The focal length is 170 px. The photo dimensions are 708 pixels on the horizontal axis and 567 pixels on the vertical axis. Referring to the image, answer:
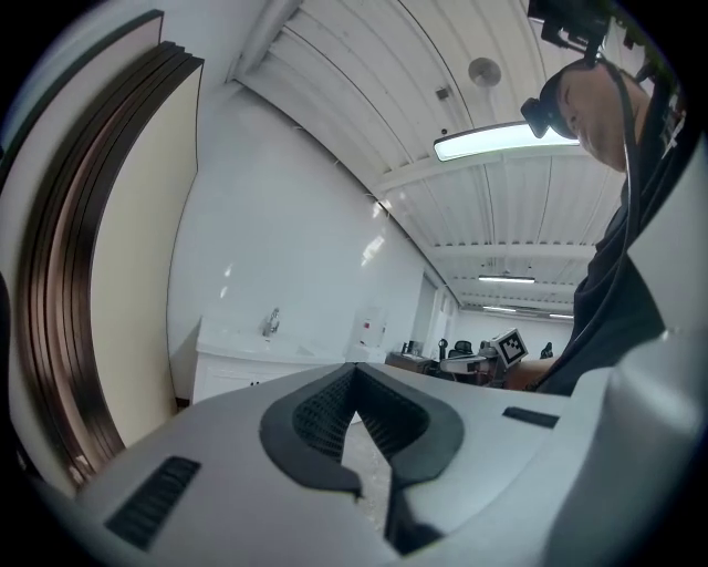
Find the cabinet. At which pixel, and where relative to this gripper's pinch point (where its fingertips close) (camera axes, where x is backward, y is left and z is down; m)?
[238, 372], offset (-0.660, 0.673, 0.458)

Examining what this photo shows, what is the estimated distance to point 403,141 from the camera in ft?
4.664

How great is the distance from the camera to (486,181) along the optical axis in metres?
1.478

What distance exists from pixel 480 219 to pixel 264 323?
10.260 ft

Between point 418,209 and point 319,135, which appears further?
point 418,209

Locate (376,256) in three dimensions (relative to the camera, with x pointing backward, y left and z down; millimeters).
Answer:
(-2395, -317, -391)

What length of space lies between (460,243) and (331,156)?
274.0cm

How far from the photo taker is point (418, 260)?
3431 millimetres

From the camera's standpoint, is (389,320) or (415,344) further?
(415,344)

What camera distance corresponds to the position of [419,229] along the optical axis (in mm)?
2937

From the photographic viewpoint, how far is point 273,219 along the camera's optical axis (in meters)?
1.342

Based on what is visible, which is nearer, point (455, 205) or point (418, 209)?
point (455, 205)

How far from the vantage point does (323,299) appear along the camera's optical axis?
177.2cm

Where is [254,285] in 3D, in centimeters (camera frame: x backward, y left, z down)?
(-126.6, 83.2, 1.7)

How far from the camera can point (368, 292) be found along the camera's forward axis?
229.4 cm

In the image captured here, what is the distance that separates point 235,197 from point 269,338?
120.0 cm

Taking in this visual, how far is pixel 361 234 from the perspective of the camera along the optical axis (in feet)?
7.043

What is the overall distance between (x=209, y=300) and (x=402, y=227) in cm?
293.3
